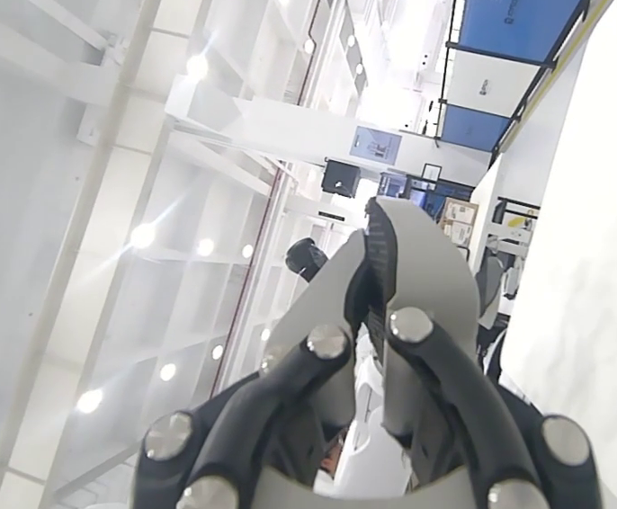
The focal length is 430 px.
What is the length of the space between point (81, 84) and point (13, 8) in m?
1.12

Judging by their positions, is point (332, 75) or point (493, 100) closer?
point (493, 100)

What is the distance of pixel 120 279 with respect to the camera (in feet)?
22.33

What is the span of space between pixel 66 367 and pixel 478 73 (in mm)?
7040

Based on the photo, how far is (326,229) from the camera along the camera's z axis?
28.158 feet

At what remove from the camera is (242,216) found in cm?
898.1

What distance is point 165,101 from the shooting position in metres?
6.40

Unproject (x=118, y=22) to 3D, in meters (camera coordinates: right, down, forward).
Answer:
(-2.808, -3.602, 6.598)

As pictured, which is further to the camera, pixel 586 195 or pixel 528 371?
pixel 528 371

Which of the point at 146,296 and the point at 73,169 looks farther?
the point at 146,296

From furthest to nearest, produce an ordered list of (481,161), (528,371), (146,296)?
(146,296) → (481,161) → (528,371)

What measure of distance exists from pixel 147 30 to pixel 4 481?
7.08 m

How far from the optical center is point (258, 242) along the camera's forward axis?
893.1 centimetres

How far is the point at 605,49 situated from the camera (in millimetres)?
498

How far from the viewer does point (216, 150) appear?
26.015 ft

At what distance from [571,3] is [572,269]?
3466 mm

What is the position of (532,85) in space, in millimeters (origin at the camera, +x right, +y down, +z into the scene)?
(2383, -1785, 3821)

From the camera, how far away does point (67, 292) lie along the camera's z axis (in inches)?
269.12

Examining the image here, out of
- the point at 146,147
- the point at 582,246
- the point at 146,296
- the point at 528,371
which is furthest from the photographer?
the point at 146,296

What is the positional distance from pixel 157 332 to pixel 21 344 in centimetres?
201.4

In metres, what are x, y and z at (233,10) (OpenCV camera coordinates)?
(-1.178, -4.201, 6.995)

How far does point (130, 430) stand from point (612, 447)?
9348 millimetres

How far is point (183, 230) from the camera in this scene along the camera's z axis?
796.3 centimetres
